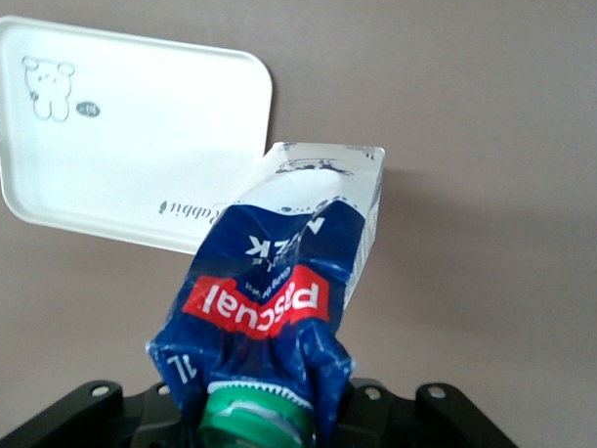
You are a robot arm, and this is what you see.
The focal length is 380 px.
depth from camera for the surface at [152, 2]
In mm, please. That's 373 millimeters.
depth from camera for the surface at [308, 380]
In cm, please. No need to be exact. The surface at [308, 380] sits about 10 centimeters away.
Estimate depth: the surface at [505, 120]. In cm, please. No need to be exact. It's about 36 centimeters away.
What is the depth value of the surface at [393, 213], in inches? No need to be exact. It's roughly 16 inches from the lens.
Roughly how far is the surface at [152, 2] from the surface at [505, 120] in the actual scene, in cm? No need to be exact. It's about 36 centimeters.
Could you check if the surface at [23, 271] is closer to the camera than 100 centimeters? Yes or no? yes
